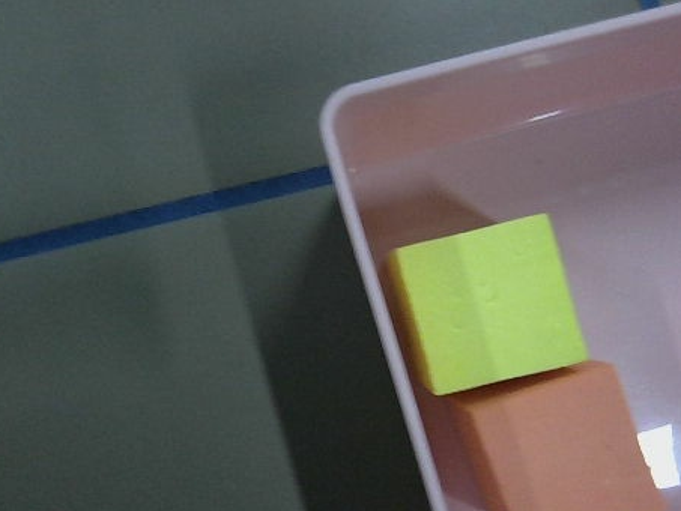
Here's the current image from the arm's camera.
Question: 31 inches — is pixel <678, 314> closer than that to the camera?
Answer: yes

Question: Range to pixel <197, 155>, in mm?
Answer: Pixel <197, 155> sits about 349 millimeters away.

